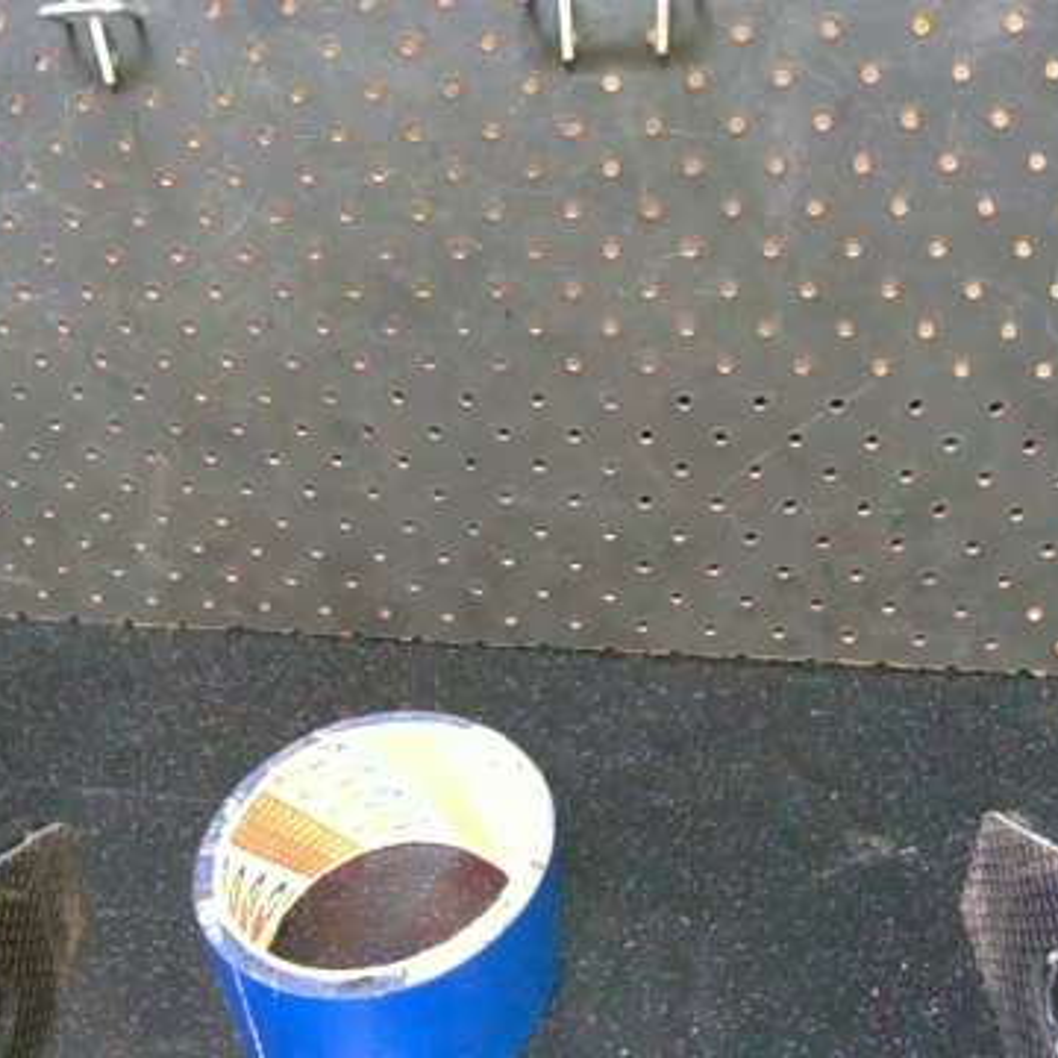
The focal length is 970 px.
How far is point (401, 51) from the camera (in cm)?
30.4
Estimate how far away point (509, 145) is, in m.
0.310
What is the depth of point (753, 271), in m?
0.313
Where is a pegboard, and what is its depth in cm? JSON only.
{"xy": [891, 333], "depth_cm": 31.4}
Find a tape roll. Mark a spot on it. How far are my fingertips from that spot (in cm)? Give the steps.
Where the fingertips would meet: at (526, 834), depth ≈ 9.9 cm
Tape roll: at (401, 780), depth ≈ 28.1 cm
Ahead = object depth - fingertip depth = 28.1 - 9.9 = 18.2 cm
Right of the fingertips ≈ -3.6 cm
Down from the fingertips ≈ 4.0 cm
Total distance = sqrt(ahead^2 + right^2 + down^2) = sqrt(18.2^2 + (-3.6)^2 + 4.0^2) = 19.0 cm
